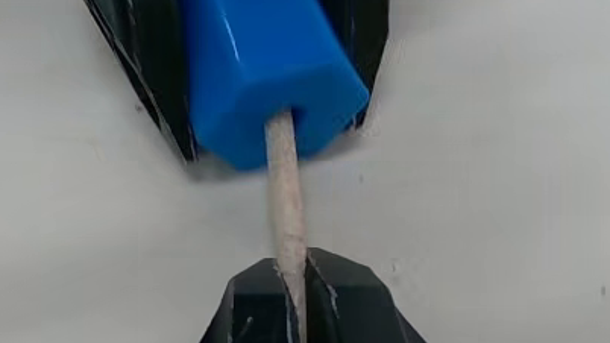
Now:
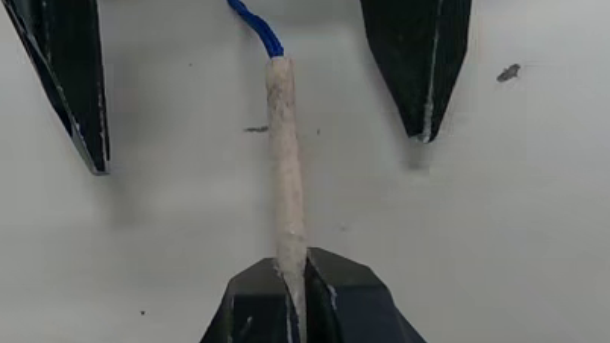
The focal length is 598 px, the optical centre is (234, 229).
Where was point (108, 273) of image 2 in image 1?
[104, 85]
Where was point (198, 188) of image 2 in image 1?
hidden
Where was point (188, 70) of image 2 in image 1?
out of view
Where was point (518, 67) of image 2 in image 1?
out of view
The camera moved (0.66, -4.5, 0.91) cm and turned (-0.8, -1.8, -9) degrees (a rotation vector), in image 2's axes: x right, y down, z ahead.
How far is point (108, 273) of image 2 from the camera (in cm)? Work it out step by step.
Match in image 1: (104, 85)
Lens distortion: small
With the camera's turn undone = (104, 85) rotated by (0.8, 1.8, 9) degrees = (148, 60)
Shift in y = 60 - 273 = -213 px
Pixels from centre = 60 - 229 = -169 px
Depth = (focal length * move down - pixels from centre * move ahead) / shift = (598 * (-4.5) - (-169) * 0.91) / (-213) = (-2691 - (-153.79)) / (-213) = -2537.21 / (-213) = 11.9 cm
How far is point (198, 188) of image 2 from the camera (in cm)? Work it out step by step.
Match in image 1: hidden, so can't triangulate
Estimated depth: about 12.6 cm
